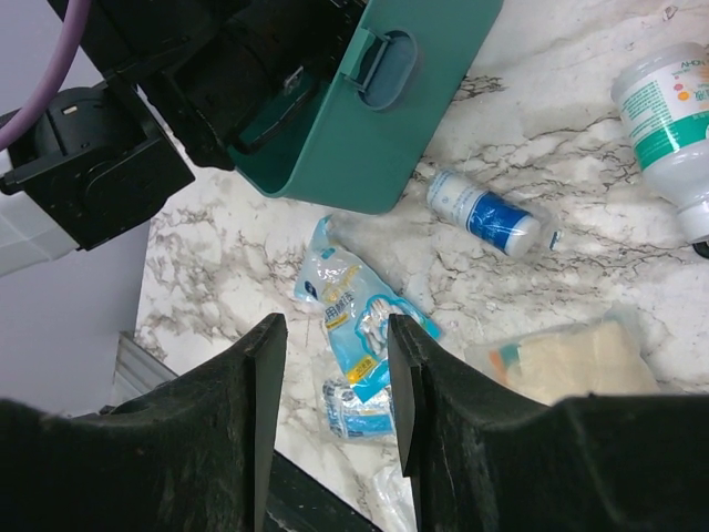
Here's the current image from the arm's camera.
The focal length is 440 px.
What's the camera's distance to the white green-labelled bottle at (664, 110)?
~0.221 meters

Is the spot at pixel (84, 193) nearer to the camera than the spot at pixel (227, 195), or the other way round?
the spot at pixel (84, 193)

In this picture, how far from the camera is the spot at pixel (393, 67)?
~0.258 meters

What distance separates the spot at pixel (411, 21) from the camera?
~0.274 meters

